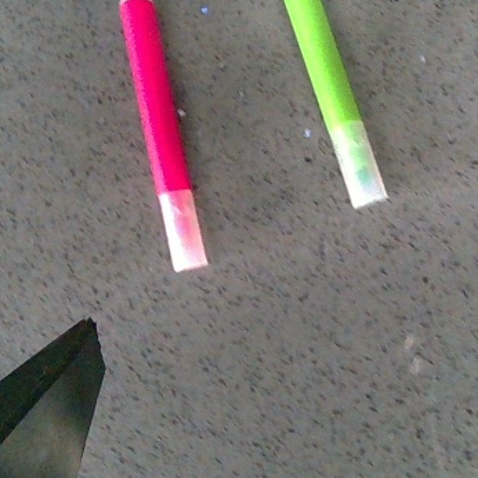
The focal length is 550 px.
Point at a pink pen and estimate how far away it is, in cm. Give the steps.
Position in the image: (142, 36)
Edge pixels: (143, 133), (177, 126)
Apparent span = √((177 − 143)² + (133 − 126)²) = 35 px
Real span ≈ 1.5 cm
Distance = focal length × real span ÷ apparent span = 550 × 1.5 ÷ 35 = 23.6 cm
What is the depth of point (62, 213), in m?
0.266
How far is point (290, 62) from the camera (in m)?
0.247
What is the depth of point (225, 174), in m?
0.251
